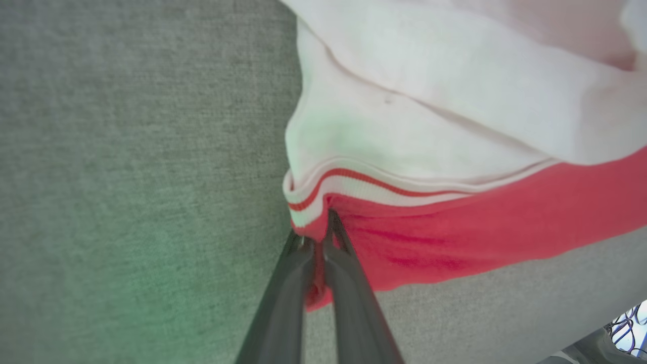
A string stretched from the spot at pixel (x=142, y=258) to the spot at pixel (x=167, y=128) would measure 4 centimeters.
